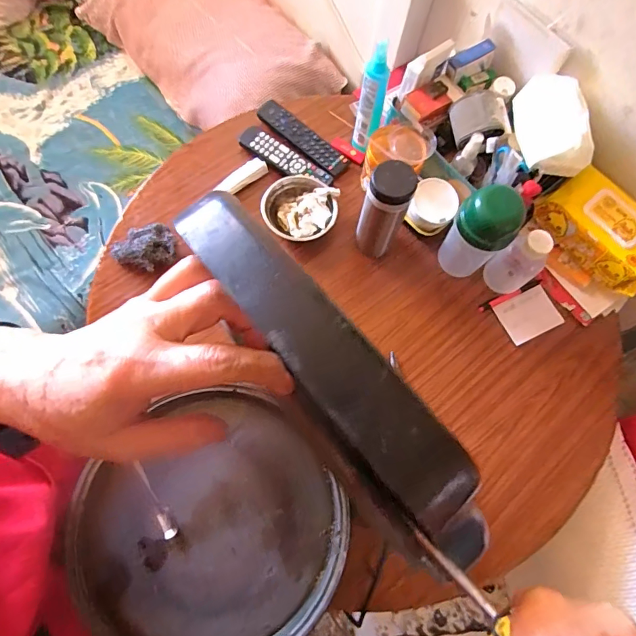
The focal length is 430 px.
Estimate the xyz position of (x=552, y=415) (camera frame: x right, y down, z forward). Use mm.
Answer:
(365, 151, 673)

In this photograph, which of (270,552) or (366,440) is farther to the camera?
(270,552)

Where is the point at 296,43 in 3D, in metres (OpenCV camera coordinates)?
(-0.048, -0.614, 0.968)

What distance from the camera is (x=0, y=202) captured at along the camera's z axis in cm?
101.2

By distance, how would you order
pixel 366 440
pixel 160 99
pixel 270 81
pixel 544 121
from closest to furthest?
pixel 366 440 → pixel 544 121 → pixel 270 81 → pixel 160 99

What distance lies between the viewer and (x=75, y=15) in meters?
1.088

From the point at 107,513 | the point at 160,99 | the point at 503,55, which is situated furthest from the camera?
the point at 160,99

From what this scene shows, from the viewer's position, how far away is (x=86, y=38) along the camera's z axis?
1.100m

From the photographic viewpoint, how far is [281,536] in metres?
0.554

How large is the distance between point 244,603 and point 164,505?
15.6 centimetres

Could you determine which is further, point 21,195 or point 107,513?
point 21,195

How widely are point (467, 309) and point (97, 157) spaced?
37.27 inches

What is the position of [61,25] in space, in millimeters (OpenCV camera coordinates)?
(-657, -751, 1110)

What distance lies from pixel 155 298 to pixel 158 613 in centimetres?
47.8

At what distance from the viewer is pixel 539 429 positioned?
0.664 metres

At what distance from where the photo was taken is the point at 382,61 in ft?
2.114

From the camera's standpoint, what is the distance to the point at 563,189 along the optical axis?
0.690 metres

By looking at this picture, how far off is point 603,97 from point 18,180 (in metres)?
1.184

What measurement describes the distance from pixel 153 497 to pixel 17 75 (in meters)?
1.103

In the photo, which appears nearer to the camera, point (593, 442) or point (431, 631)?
point (593, 442)

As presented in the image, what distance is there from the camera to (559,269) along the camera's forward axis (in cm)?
74.5

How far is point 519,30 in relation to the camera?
0.654 meters

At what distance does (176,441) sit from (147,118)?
109.4 cm
